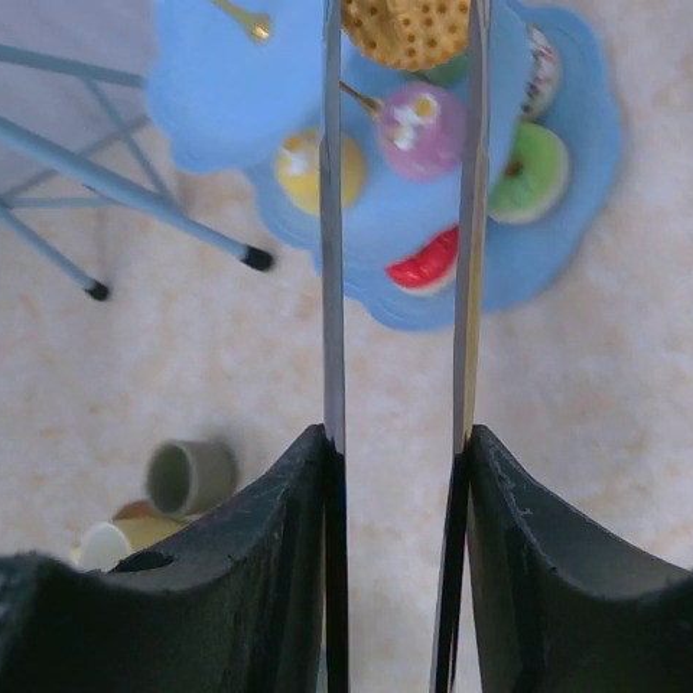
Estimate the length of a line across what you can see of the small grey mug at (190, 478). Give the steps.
Actual size ≈ 7.8 cm
Edges: (146, 478), (236, 478)
Size in the image = 236 - 146 = 90 px
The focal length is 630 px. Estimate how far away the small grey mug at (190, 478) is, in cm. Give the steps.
Depth = focal length × actual size / size in the image = 630 × 7.8 / 90 = 54.6 cm
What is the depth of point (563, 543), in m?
0.080
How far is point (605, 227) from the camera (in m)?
0.416
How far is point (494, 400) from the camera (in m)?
0.443
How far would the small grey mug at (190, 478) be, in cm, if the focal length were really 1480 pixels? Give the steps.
Depth = focal length × actual size / size in the image = 1480 × 7.8 / 90 = 128.3 cm
